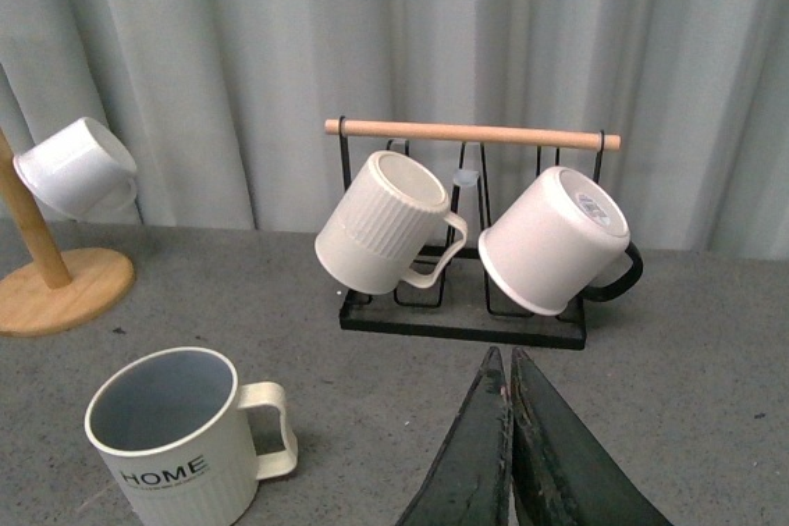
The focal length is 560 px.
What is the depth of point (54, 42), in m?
0.553
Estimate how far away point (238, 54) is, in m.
0.577
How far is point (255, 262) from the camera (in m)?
0.611
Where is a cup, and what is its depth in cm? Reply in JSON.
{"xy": [180, 445], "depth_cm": 29.4}
